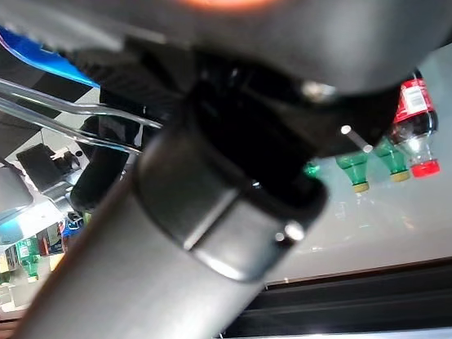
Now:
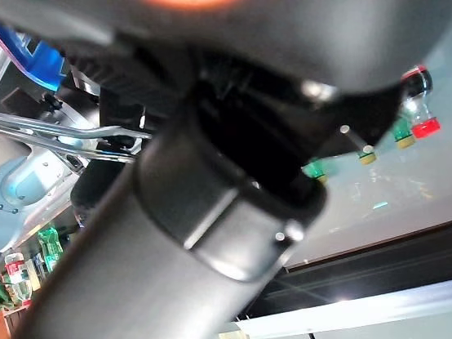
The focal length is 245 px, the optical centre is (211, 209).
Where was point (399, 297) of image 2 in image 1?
[376, 338]
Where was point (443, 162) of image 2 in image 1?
[433, 201]
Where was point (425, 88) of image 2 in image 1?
[430, 128]
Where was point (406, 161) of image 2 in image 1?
[397, 194]
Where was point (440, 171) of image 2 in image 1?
[429, 209]
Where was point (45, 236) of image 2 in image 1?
hidden
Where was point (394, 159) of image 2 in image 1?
[386, 191]
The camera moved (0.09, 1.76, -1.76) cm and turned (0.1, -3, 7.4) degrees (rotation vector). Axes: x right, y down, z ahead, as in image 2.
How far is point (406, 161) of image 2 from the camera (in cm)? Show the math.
Match in image 1: (397, 194)
Lens distortion: small
Corrected for the turn = (397, 194) rotated by (-0.1, 3, -7.4) degrees = (414, 168)
Disparity in x = 414 - 406 = 8 px, too small to triangulate
Estimated depth: about 47.2 cm
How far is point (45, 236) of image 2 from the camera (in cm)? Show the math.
Match in image 1: hidden, so can't triangulate
Estimated depth: about 81.9 cm
